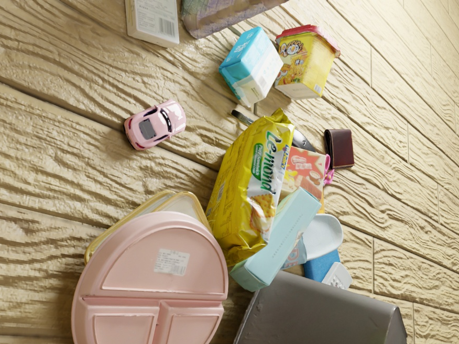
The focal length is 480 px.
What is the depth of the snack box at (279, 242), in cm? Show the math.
Opposite edges: (310, 193), (242, 287)
Actual span ≈ 18.6 cm
Span in pixels = √((310 - 242)² + (287 - 193)²) = 116 px
Distance = focal length × actual span / span in pixels = 480 × 18.6 / 116 = 77.0 cm
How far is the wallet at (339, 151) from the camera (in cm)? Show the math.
Opposite edges: (338, 129), (338, 168)
Actual span ≈ 9.5 cm
Span in pixels = 168 - 129 = 39 px
Distance = focal length × actual span / span in pixels = 480 × 9.5 / 39 = 116.9 cm
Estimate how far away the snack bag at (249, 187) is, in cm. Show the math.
Opposite edges: (276, 110), (232, 266)
Actual span ≈ 25.7 cm
Span in pixels = √((276 - 232)² + (266 - 110)²) = 162 px
Distance = focal length × actual span / span in pixels = 480 × 25.7 / 162 = 76.1 cm
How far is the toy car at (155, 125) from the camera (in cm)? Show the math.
Opposite edges: (127, 137), (184, 112)
Actual span ≈ 9.4 cm
Span in pixels = √((184 - 127)² + (137 - 112)²) = 62 px
Distance = focal length × actual span / span in pixels = 480 × 9.4 / 62 = 72.8 cm
